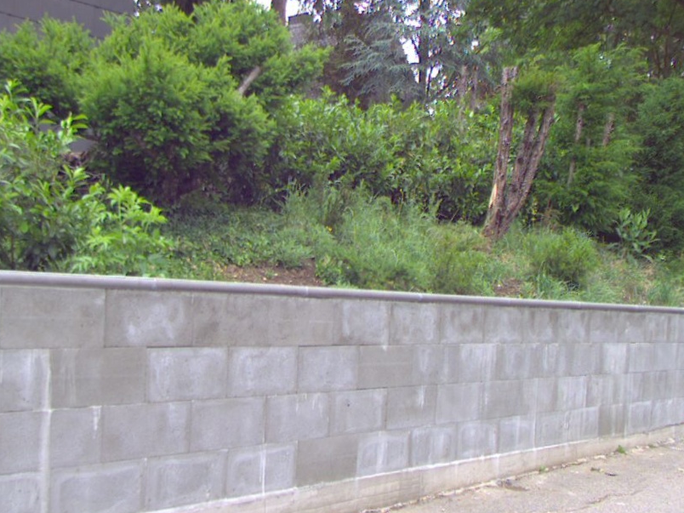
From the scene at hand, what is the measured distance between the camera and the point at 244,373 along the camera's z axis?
168 inches

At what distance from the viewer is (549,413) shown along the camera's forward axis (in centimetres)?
645

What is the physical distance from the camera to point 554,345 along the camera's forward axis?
651 cm

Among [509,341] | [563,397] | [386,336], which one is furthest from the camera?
[563,397]

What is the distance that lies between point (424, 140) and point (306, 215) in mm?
3926

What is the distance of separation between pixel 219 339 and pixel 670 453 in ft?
15.3

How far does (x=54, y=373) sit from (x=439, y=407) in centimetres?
276

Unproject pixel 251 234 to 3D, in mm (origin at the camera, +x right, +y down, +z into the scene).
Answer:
(-781, -182, 7170)

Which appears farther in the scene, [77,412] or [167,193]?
[167,193]

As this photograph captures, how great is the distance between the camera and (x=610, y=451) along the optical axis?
7.11m

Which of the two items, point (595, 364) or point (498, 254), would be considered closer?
point (595, 364)

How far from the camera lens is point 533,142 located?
35.4 ft

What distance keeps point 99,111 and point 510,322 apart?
3385 mm

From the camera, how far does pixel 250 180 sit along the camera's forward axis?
8697mm

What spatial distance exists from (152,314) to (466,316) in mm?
2498

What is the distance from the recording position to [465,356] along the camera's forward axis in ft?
18.6

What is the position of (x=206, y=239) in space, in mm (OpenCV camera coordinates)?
(-1103, -134, 6790)

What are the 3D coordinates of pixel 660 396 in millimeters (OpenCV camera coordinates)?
(2824, 1223, 7885)

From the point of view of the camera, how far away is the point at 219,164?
25.3 feet

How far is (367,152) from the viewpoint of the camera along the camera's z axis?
34.7 feet

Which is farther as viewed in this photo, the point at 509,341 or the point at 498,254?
the point at 498,254

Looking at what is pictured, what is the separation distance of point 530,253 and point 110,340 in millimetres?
7166

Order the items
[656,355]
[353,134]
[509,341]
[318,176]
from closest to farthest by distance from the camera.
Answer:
[509,341] < [656,355] < [318,176] < [353,134]
